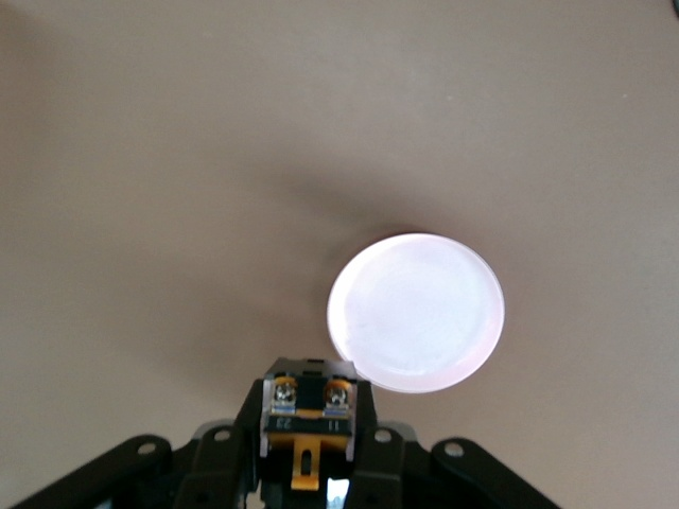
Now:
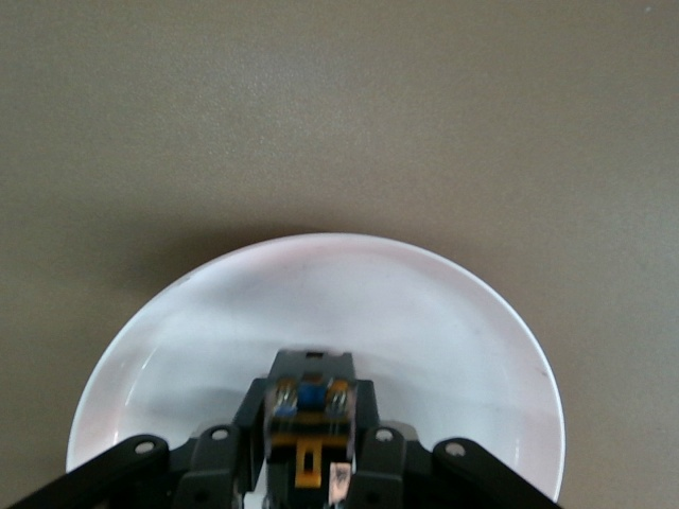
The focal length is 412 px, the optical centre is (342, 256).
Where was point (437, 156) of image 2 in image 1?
[480, 212]
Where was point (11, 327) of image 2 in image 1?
[317, 242]
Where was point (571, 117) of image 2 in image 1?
[537, 207]
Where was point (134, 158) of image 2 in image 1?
[372, 194]
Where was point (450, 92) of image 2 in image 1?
[491, 191]
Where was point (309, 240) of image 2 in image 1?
[428, 235]
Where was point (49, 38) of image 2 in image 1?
[356, 151]
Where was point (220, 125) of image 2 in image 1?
[404, 188]
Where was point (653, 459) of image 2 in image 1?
[543, 350]
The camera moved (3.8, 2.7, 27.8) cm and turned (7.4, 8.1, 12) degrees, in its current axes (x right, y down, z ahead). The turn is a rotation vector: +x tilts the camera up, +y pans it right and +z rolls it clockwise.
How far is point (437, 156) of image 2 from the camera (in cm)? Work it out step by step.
In image 1: (480, 212)
Lens distortion: small
Corrected for the turn = (480, 212) rotated by (-7.4, -8.1, -12) degrees = (411, 245)
Disparity in y = 245 - 156 = 89 px
Pixels from centre = 245 - 256 = -11 px
Depth = (focal length · move down - pixels from centre · move ahead) / disparity = (412 · 2.7 - (-11) · 27.8) / 89 = (1112.4 - (-305.8)) / 89 = 1418.2 / 89 = 15.9 cm
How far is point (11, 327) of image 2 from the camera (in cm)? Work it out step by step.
In image 1: (317, 242)
Lens distortion: small
Corrected for the turn = (317, 242) rotated by (-7.4, -8.1, -12) degrees = (261, 307)
Disparity in x = 261 - 11 = 250 px
Pixels from centre = 261 - 342 = -81 px
Depth = (focal length · move right - pixels from centre · move ahead) / disparity = (412 · 3.8 - (-81) · 27.8) / 250 = (1565.6 - (-2251.8)) / 250 = 3817.4 / 250 = 15.3 cm
